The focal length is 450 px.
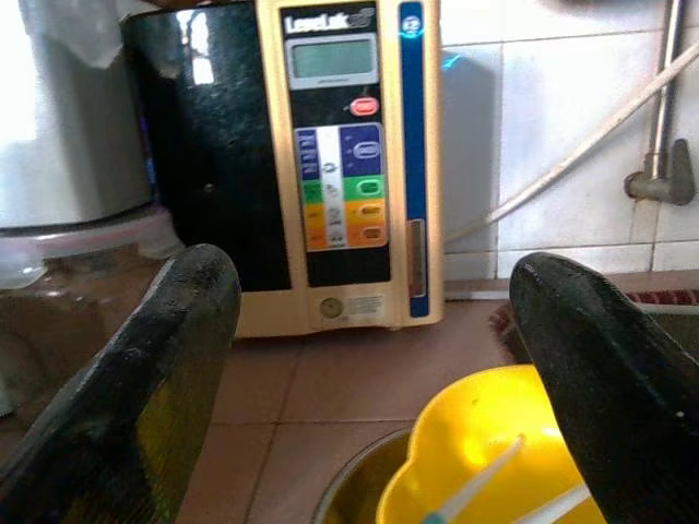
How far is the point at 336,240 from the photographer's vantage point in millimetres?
371

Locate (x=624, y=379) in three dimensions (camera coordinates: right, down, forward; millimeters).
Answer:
(40, 17, 65)

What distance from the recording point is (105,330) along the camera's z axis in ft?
0.928

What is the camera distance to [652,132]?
48.3cm

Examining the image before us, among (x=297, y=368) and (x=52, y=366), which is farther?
(x=297, y=368)

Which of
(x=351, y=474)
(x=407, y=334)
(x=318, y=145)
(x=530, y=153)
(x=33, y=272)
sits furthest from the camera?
(x=530, y=153)

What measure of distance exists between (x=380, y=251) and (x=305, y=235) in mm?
65

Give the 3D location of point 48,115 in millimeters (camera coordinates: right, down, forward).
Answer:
(-188, -91, 272)

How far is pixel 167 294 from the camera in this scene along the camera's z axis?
78mm

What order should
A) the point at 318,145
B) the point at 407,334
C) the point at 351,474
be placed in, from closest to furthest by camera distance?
the point at 351,474 < the point at 318,145 < the point at 407,334

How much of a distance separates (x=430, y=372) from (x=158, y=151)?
0.937 feet

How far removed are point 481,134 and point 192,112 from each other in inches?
12.57

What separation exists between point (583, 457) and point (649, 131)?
543mm

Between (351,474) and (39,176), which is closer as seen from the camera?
(351,474)

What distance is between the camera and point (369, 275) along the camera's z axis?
38.1cm

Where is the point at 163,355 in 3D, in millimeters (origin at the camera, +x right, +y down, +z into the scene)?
(-28, 14, 65)

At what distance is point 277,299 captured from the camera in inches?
15.20

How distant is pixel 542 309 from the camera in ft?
0.290

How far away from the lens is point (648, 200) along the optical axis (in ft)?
1.723

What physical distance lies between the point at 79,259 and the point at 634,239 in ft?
1.910

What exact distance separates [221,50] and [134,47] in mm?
68

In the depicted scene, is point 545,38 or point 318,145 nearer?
point 318,145

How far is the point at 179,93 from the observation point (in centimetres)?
34.2
